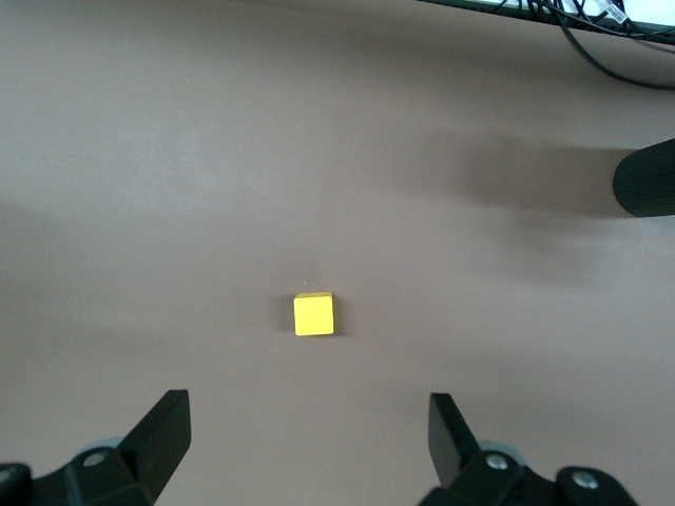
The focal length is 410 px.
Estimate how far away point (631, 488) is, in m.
0.581
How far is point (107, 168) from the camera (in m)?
0.575
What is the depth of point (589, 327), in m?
0.576
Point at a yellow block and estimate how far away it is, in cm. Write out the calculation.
Pixel: (313, 313)
Opposite edges: (313, 293), (314, 336)
Size in pixels = √((314 − 313)² + (336 − 293)²) = 43 px
True size ≈ 5.6 cm
Distance = focal length × true size / size in pixels = 410 × 5.6 / 43 = 53.4 cm
